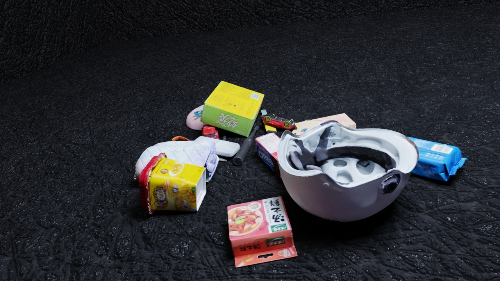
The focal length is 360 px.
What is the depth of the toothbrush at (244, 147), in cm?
101.9
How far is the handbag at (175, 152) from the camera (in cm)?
92.5
